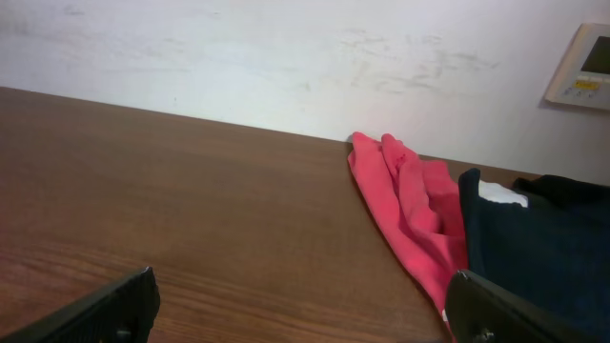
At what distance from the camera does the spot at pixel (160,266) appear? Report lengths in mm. 310 millimetres or so.
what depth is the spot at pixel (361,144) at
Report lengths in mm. Around 567 millimetres.
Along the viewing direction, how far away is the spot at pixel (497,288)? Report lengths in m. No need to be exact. The camera is 0.08 metres from the spot at pixel (497,288).
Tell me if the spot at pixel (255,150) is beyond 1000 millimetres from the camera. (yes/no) no
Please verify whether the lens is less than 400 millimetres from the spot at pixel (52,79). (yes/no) no
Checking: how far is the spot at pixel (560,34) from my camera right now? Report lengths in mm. I'd say 509 millimetres.
